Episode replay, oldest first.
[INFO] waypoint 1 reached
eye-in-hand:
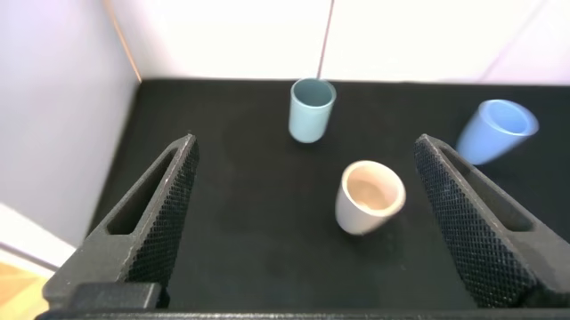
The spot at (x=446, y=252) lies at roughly 43 cm from the camera.
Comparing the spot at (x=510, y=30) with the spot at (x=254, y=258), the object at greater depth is the spot at (x=510, y=30).
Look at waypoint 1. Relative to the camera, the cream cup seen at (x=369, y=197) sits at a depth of 42 cm.
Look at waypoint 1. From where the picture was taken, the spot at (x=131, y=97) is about 60 cm away.
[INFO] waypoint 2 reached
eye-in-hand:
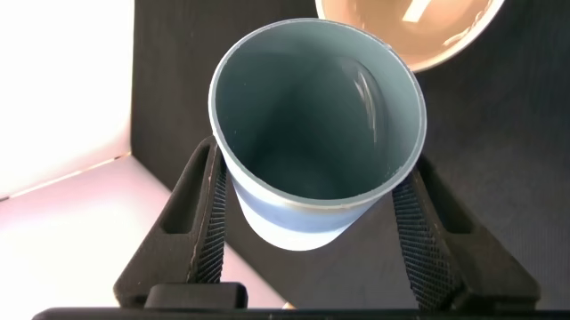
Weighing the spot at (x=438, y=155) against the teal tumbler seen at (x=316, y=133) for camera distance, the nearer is the teal tumbler seen at (x=316, y=133).
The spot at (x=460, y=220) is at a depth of 9 cm.
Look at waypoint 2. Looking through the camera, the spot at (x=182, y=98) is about 39 cm away.
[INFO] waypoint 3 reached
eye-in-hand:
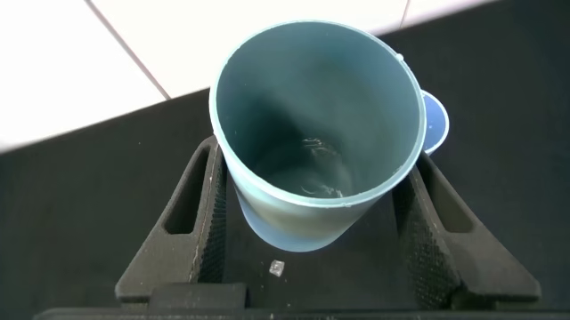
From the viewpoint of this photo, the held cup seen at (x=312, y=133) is 16 cm away.
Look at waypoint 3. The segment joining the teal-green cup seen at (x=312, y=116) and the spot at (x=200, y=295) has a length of 10 cm.
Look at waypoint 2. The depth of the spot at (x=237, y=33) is 30 cm.
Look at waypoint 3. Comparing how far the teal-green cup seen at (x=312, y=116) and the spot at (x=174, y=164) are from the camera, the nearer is the teal-green cup seen at (x=312, y=116).
